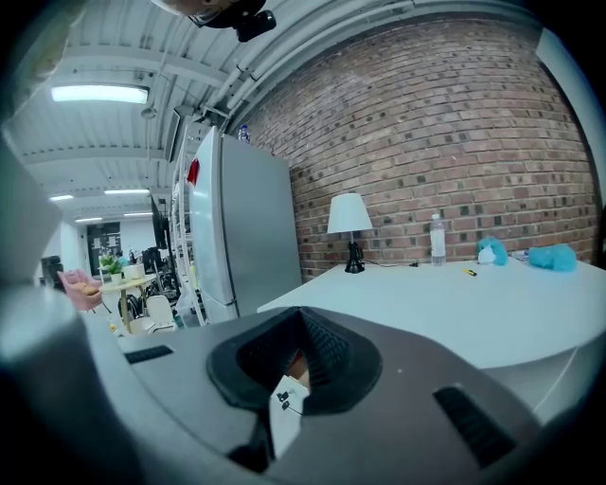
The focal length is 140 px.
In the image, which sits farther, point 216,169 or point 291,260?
point 291,260

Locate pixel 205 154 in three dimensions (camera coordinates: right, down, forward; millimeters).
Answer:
(-459, -404, 556)

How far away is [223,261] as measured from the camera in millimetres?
560

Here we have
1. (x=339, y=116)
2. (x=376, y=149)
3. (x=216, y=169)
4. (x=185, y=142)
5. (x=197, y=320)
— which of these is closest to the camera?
(x=216, y=169)

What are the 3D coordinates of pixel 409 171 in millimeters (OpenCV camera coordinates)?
(518, -320, 552)

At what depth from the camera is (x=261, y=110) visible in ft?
3.889

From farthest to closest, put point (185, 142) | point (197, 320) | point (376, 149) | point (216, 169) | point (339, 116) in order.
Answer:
point (197, 320)
point (185, 142)
point (339, 116)
point (376, 149)
point (216, 169)

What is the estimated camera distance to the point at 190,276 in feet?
2.854

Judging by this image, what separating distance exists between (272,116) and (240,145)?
2.628 feet

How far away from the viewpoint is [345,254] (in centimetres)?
81.4

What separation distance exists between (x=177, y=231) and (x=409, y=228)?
2295mm

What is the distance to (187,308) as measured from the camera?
0.911 m

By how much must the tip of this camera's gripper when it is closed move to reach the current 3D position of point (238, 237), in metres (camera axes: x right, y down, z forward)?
(-0.281, -0.059, 0.516)

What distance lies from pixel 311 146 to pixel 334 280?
870 mm

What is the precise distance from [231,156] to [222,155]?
51 millimetres

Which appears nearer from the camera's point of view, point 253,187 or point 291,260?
point 253,187

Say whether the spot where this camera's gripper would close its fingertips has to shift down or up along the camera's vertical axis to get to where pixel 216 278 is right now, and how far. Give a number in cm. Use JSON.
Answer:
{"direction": "down", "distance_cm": 12.2}

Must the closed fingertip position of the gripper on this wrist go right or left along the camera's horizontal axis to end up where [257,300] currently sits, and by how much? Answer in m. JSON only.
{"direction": "left", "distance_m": 0.216}

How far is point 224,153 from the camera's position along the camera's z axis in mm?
572

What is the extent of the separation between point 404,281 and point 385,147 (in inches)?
25.63

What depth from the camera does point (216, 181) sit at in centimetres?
53.8

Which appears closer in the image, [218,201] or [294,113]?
[218,201]

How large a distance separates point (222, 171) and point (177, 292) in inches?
102.35

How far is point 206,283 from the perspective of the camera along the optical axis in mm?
686

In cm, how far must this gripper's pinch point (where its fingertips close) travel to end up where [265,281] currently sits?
66.8

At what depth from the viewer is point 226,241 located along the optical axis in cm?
57.8

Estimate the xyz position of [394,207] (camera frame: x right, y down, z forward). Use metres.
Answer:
(0.457, -0.151, 0.623)
